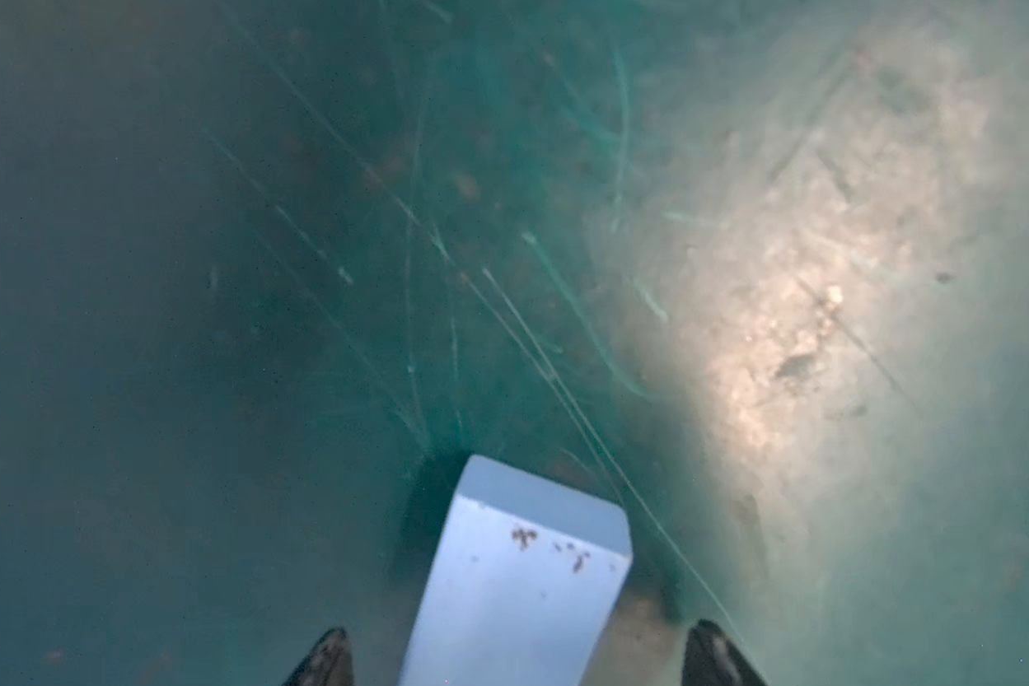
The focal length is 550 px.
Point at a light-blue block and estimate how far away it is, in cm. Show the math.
Position in the image: (530, 565)
Opposite edges: (418, 613), (587, 666)
Span in the image = √((587 - 418)² + (666 - 613)²) = 177 px
True span ≈ 2.9 cm
Depth = focal length · true span / span in the image = 550 · 2.9 / 177 = 9.0 cm
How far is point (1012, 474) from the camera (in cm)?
8.9
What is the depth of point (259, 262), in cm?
9.3
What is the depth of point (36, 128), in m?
0.091
